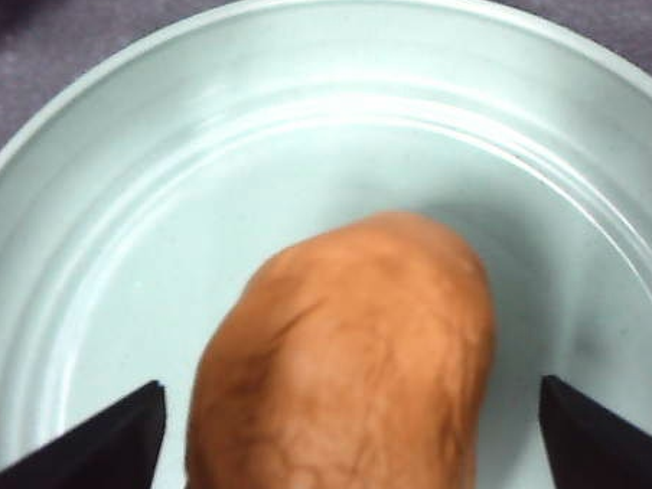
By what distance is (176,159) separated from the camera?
16.4 centimetres

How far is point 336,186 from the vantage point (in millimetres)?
160

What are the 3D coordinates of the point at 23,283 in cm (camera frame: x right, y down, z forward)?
(-7.4, 1.0, 16.5)

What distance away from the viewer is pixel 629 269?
5.48 inches

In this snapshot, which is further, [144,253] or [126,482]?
[144,253]

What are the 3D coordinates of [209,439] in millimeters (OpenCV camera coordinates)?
(-18, 30, 101)

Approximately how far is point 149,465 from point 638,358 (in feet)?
0.33

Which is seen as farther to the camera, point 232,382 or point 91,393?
point 91,393

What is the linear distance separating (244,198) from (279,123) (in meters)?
0.02

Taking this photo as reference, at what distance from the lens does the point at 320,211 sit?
6.30 inches

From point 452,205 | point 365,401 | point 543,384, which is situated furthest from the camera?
point 452,205

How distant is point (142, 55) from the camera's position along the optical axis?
15.2 cm

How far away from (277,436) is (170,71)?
0.09 m

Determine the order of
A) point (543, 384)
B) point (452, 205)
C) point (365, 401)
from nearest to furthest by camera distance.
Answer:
point (365, 401) < point (543, 384) < point (452, 205)

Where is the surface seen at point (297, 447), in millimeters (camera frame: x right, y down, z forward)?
(-4, 30, 98)

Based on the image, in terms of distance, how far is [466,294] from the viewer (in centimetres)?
10.2

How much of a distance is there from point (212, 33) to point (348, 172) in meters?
0.04

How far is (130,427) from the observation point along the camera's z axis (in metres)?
0.11

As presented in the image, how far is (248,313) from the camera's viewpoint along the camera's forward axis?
0.346 ft

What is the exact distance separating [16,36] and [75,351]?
0.09 metres

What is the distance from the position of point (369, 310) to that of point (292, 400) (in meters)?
0.02

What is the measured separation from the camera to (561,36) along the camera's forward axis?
13.1 cm

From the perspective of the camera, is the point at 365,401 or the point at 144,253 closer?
the point at 365,401
